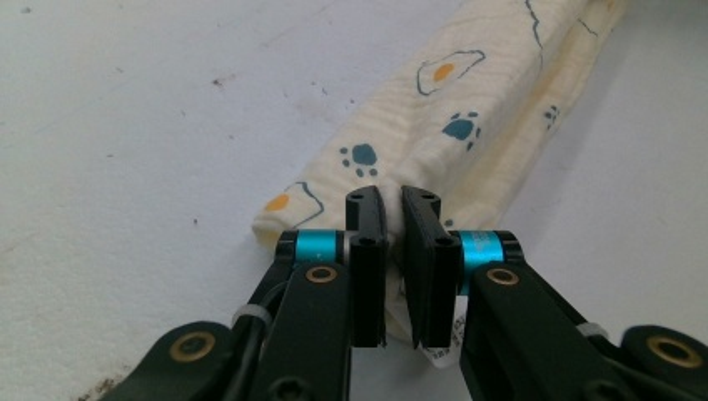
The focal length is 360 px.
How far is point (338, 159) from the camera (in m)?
0.144
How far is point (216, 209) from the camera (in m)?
0.151
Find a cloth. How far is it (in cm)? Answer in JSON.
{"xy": [448, 132], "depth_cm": 12.9}
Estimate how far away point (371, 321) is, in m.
0.080
